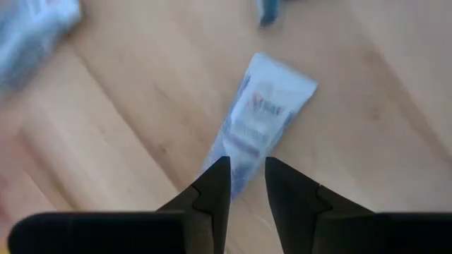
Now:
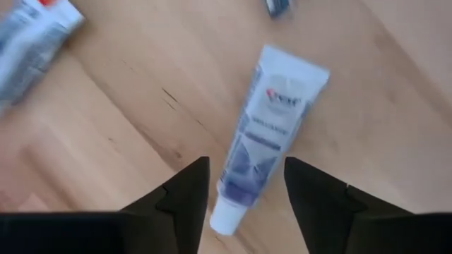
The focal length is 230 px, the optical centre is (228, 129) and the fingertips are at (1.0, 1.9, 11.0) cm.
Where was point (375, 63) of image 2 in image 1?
[359, 79]
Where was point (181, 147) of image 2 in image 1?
[167, 144]
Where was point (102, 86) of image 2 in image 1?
[99, 79]
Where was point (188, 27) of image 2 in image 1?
[182, 29]
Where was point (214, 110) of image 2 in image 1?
[201, 110]
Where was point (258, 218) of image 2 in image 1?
[235, 218]
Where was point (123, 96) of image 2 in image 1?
[117, 90]
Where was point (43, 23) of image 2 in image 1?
[44, 15]
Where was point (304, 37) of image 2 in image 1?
[293, 47]
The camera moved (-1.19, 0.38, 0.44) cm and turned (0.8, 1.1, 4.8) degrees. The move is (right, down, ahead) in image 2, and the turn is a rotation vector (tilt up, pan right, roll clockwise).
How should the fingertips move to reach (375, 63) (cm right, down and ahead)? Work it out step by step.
Match in image 1: (359, 79)
Lens distortion: small
Without the rotation = (359, 79) rotated by (-0.8, -1.1, -4.8) degrees = (348, 72)
Disparity in x = 348 - 375 = -27 px
Pixels from centre = 348 - 228 = 120 px
Depth = (focal length × move right - pixels from centre × move ahead) / disparity = (230 × (-1.19) - 120 × 0.44) / (-27) = (-273.7 - 52.8) / (-27) = -326.5 / (-27) = 12.1 cm
Right of the camera ≈ 7.9 cm
Down from the camera ≈ -3.5 cm
From the fingertips = (right, down, depth) - fingertips = (7.9, -3.5, 12.1) - (1.0, 1.9, 11.0) = (6.9, -5.4, 1.1) cm
Is that point where the fingertips would close? no
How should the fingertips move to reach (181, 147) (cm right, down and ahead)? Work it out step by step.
Match in image 1: (167, 144)
Lens distortion: small
Without the rotation = (167, 144) rotated by (-0.8, -1.1, -4.8) degrees = (164, 153)
Disparity in x = 164 - 181 = -17 px
Pixels from centre = 164 - 228 = -64 px
Depth = (focal length × move right - pixels from centre × move ahead) / disparity = (230 × (-1.19) - (-64) × 0.44) / (-17) = (-273.7 - (-28.16)) / (-17) = -245.54 / (-17) = 14.4 cm
Right of the camera = (x - centre x) × depth / focal length = (181 - 228) × 14.4 / 230 = -2.9 cm
Down from the camera = (y - centre y) × depth / focal length = (147 - 129) × 14.4 / 230 = 1.1 cm
From the fingertips = (right, down, depth) - fingertips = (-2.9, 1.1, 14.4) - (1.0, 1.9, 11.0) = (-3.9, -0.8, 3.4) cm
Is that point where the fingertips would close? no
